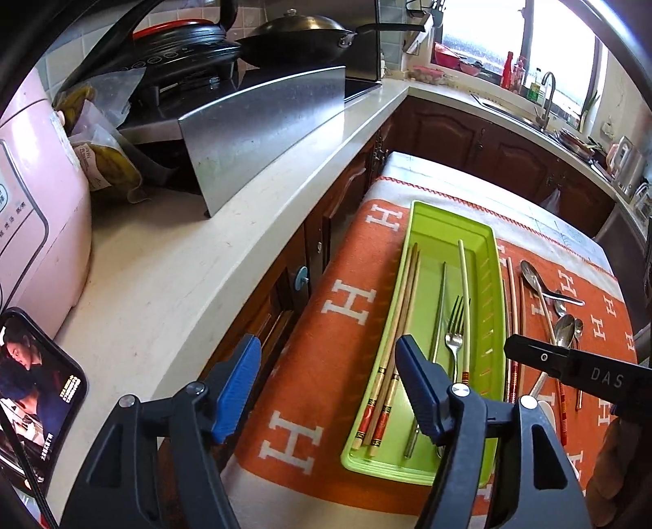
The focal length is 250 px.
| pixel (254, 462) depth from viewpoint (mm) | 160 |
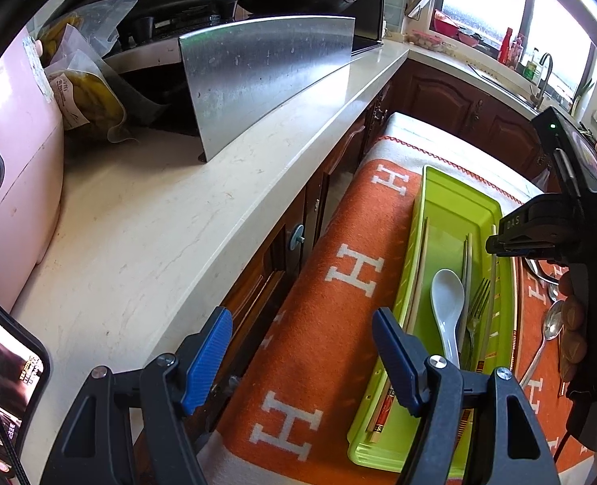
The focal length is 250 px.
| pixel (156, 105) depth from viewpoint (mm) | 158 |
